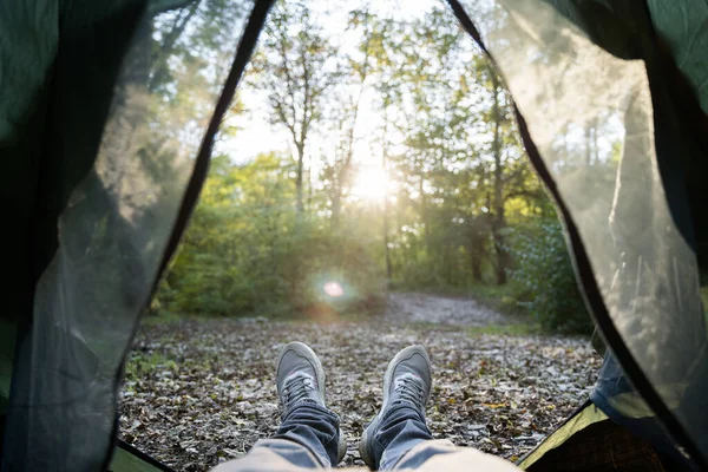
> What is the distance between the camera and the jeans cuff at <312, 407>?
1.47m
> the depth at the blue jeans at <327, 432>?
1.40m
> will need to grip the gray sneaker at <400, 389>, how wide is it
0.11m
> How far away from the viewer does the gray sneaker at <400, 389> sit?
1.61m
